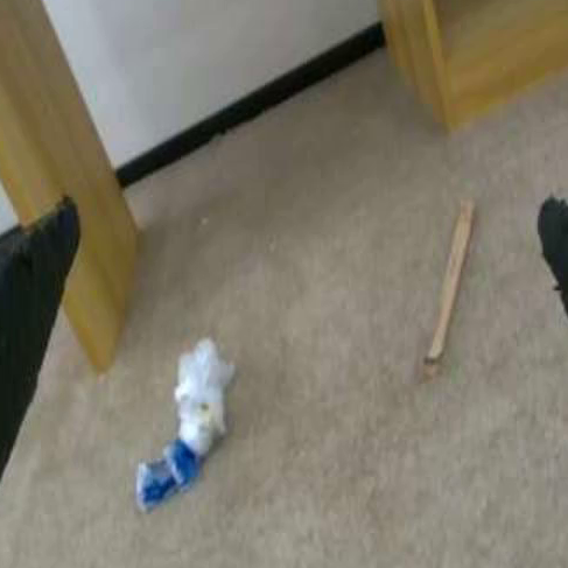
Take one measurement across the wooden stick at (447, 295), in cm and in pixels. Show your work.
Real size ≈ 24.8 cm
Endpoints: (428, 378), (469, 201)
Size in the image = √((469 − 428)² + (378 − 201)²) = 182 px
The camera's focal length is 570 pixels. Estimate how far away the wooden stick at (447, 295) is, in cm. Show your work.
Depth = focal length × real size ÷ size in the image = 570 × 24.8 ÷ 182 = 77.7 cm
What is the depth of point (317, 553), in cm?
56.4
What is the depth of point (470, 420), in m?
0.593
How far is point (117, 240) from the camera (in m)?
1.154
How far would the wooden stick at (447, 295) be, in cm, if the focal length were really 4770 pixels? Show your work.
Depth = focal length × real size ÷ size in the image = 4770 × 24.8 ÷ 182 = 650.0 cm
